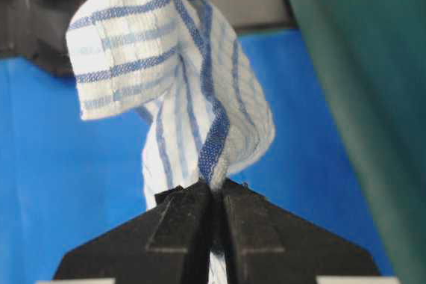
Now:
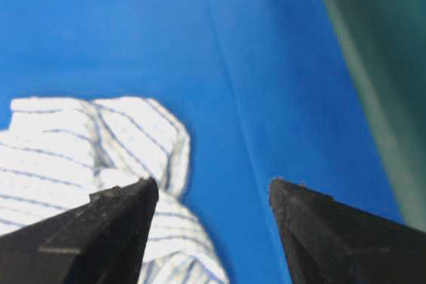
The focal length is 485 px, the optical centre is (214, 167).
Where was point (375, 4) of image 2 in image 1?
[348, 89]
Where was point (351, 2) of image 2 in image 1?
[328, 87]
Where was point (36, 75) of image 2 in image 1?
[56, 159]
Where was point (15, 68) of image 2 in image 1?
[38, 153]
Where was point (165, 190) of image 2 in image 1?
hidden
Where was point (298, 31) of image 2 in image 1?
[282, 112]
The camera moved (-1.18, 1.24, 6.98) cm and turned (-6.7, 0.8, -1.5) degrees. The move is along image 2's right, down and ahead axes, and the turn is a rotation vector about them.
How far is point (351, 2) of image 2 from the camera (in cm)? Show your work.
In image 1: (328, 87)
Lens distortion: small
Without the rotation = (328, 87) rotated by (6.7, -0.8, 1.5) degrees = (327, 31)
Disparity in y = 31 - 2 = 29 px
Pixels from centre = 31 - 167 = -136 px
Depth = (focal length · move down - pixels from centre · move ahead) / disparity = (485 · 1.24 - (-136) · 6.98) / 29 = (601.4 - (-949.28)) / 29 = 1550.68 / 29 = 53.5 cm
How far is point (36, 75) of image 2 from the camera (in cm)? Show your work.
In image 1: (56, 159)
Lens distortion: small
Without the rotation = (56, 159) rotated by (6.7, -0.8, 1.5) degrees = (48, 97)
Disparity in y = 97 - 75 = 22 px
Pixels from centre = 97 - 167 = -70 px
Depth = (focal length · move down - pixels from centre · move ahead) / disparity = (485 · 1.24 - (-70) · 6.98) / 22 = (601.4 - (-488.6)) / 22 = 1090 / 22 = 49.5 cm
